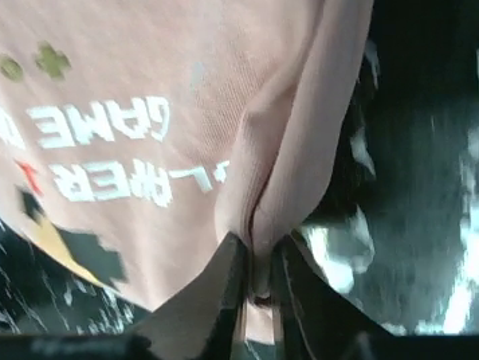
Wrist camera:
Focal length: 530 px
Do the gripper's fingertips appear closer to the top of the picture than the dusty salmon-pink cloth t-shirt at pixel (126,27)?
No.
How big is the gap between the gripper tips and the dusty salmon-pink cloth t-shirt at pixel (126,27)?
3.1 in.
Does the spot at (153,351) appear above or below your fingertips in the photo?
Below.
